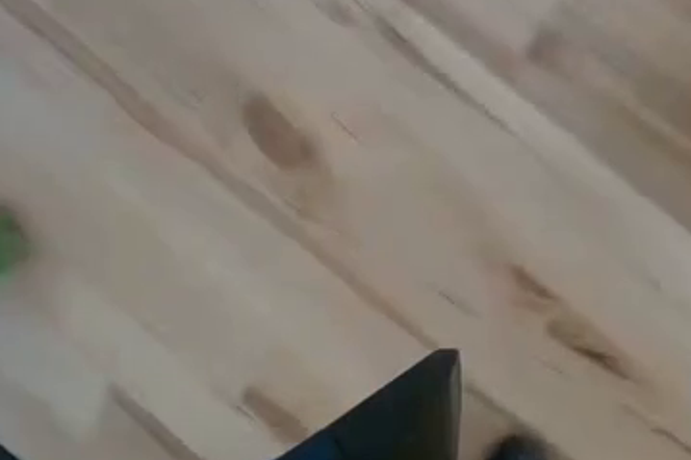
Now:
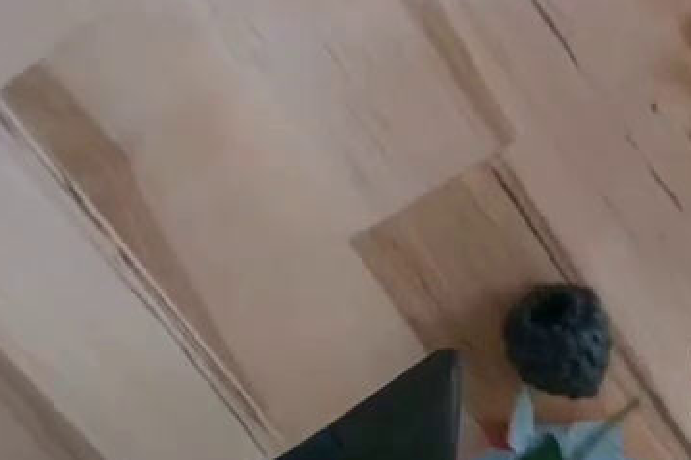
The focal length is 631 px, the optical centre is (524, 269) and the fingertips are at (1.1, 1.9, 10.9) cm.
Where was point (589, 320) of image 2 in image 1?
[533, 454]
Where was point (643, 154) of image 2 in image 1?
[524, 348]
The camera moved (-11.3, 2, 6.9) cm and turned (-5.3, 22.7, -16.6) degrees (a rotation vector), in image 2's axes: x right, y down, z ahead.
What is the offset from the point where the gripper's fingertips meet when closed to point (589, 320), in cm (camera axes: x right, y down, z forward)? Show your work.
Same point in image 1: (533, 454)
Lens distortion: small
With the camera's turn undone = (533, 454) rotated by (5.3, -22.7, 16.6) degrees = (226, 363)
Shift in x = 226 − 589 = -363 px
Pixels from centre = 226 − 524 = -298 px
Depth = (focal length × move right − pixels from centre × move ahead) / shift = (631 × (-11.3) − (-298) × 6.9) / (-363) = (-7130.3 − (-2056.2)) / (-363) = -5074.1 / (-363) = 14.0 cm
Right of the camera = (x − centre x) × depth / focal length = (589 − 524) × 14.0 / 631 = 1.4 cm
Down from the camera = (y − centre y) × depth / focal length = (320 − 269) × 14.0 / 631 = 1.1 cm
From the fingertips = (right, down, depth) − fingertips = (1.4, 1.1, 14.0) − (1.1, 1.9, 10.9) = (0.3, -0.8, 3.1) cm
Would the fingertips close on that exact spot? no
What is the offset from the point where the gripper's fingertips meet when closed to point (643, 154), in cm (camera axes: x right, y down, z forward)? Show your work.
Same point in image 1: (524, 348)
Lens distortion: small
With the camera's turn undone = (524, 348) rotated by (5.3, -22.7, 16.6) degrees = (248, 252)
Shift in x = 248 − 643 = -395 px
Pixels from centre = 248 − 524 = -276 px
Depth = (focal length × move right − pixels from centre × move ahead) / shift = (631 × (-11.3) − (-276) × 6.9) / (-395) = (-7130.3 − (-1904.4)) / (-395) = -5225.9 / (-395) = 13.2 cm
Right of the camera = (x − centre x) × depth / focal length = (643 − 524) × 13.2 / 631 = 2.5 cm
Down from the camera = (y − centre y) × depth / focal length = (154 − 269) × 13.2 / 631 = -2.4 cm
From the fingertips = (right, down, depth) − fingertips = (2.5, -2.4, 13.2) − (1.1, 1.9, 10.9) = (1.4, -4.3, 2.3) cm
Would the fingertips close on that exact spot? no
